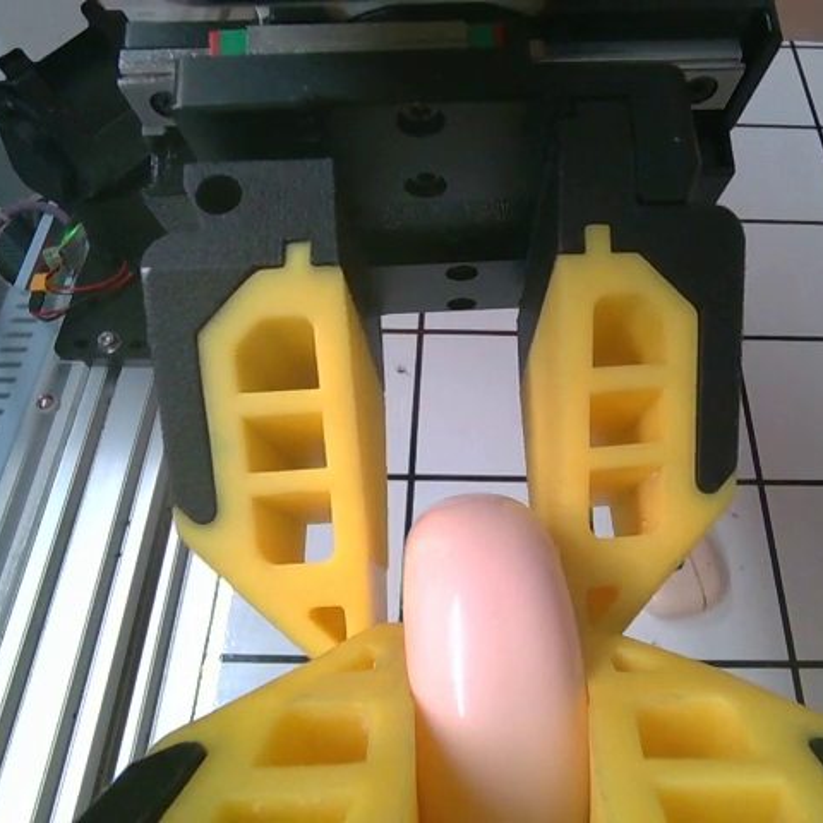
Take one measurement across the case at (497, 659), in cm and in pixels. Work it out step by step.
Real size ≈ 1.9 cm
Edge pixels: (407, 666), (582, 654)
Size in pixels = √((582 − 407)² + (666 − 654)²) = 175 px
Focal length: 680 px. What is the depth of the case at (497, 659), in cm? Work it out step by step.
Distance from the camera = focal length × real size / size in pixels = 680 × 1.9 / 175 = 7.4 cm
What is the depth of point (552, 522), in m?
0.094
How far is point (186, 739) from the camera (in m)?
0.064
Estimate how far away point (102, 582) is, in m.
0.355
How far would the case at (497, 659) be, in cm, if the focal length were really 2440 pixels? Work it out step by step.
Distance from the camera = focal length × real size / size in pixels = 2440 × 1.9 / 175 = 26.5 cm
